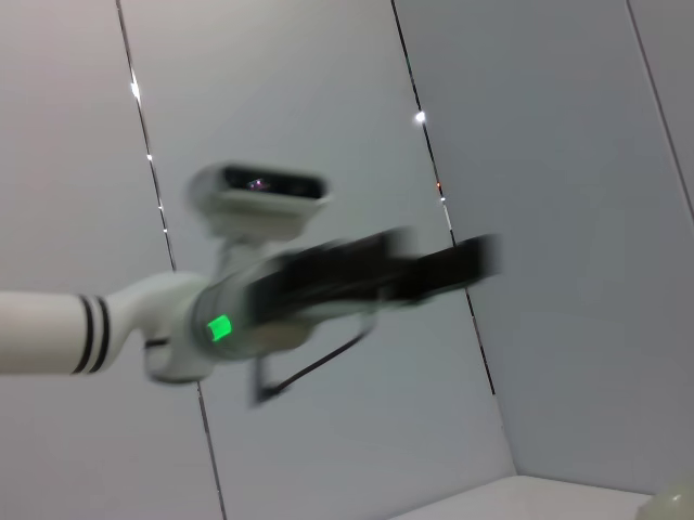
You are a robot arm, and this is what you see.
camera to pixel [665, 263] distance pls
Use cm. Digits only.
64
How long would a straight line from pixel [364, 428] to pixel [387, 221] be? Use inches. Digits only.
11
